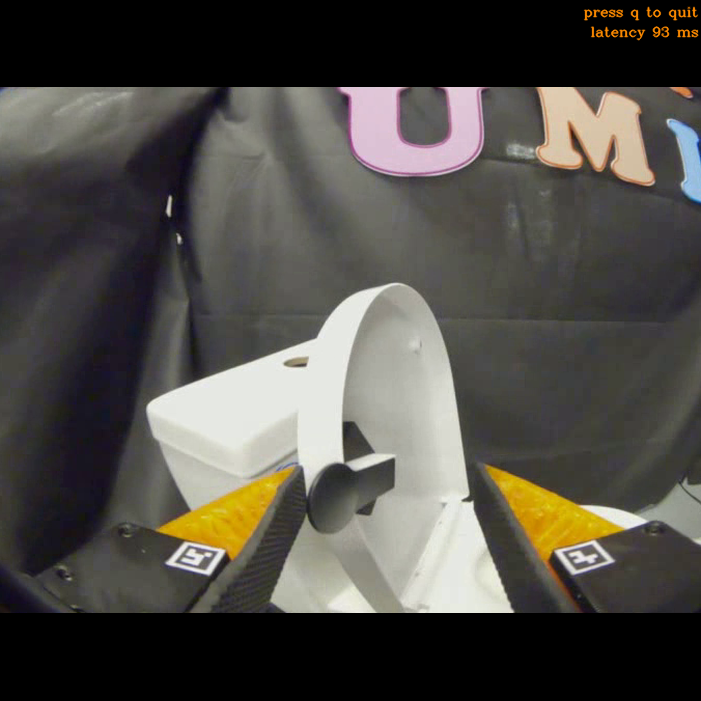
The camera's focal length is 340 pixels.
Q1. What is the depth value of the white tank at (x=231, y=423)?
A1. Somewhere near 209 mm.

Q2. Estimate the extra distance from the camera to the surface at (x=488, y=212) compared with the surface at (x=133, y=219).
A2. Around 137 mm deeper.

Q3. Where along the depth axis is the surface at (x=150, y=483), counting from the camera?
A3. It's 413 mm away.

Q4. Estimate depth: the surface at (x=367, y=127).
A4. The camera is 531 mm from the surface at (x=367, y=127).

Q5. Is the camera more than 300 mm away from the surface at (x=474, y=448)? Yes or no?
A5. Yes.

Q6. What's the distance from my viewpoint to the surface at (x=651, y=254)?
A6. 525 mm or so.

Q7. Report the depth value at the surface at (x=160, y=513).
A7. Maybe 381 mm.

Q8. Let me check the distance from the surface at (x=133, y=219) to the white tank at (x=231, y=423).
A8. Best guess: 454 mm.

